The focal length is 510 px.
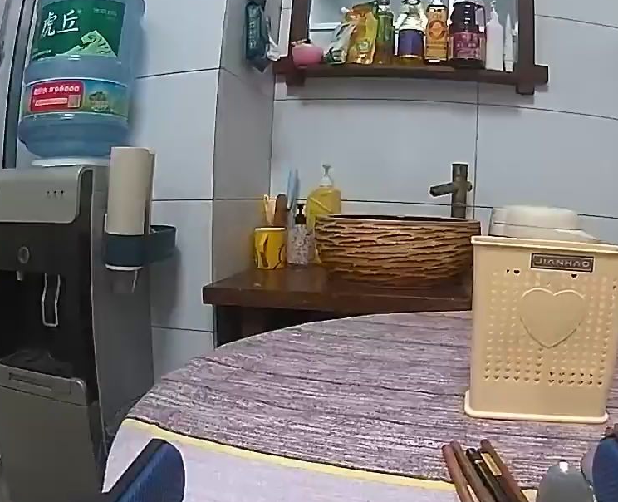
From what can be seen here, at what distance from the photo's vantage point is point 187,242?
45.10 inches

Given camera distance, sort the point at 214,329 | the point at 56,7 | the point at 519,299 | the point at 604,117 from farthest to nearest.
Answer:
the point at 604,117 → the point at 214,329 → the point at 56,7 → the point at 519,299

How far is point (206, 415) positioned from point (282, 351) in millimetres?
196

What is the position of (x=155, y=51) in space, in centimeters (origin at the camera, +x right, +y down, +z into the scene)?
(-37.9, -47.6, 112.5)

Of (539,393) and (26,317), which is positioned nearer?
(539,393)

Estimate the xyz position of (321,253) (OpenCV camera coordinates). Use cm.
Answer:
(2.9, 0.5, 114.0)

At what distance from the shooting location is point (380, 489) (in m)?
0.309

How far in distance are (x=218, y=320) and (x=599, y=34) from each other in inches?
52.39

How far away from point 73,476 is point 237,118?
0.908m

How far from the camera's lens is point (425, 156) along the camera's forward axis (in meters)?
1.401

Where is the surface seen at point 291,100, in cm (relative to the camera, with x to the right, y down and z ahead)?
(-6.1, -44.5, 147.5)

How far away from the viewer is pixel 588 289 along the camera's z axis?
369mm

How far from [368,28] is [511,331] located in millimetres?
1150

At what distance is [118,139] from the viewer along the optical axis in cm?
107.0

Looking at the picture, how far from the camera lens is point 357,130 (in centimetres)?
143.8

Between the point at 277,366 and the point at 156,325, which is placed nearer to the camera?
the point at 277,366

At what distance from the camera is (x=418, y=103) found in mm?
1392

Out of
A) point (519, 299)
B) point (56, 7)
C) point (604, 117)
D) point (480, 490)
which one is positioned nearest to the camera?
point (480, 490)

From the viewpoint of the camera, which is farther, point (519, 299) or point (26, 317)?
point (26, 317)

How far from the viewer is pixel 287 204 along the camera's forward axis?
1.439m

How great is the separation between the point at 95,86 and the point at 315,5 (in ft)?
2.566

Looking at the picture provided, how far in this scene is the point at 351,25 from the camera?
1331mm

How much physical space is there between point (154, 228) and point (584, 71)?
4.052ft
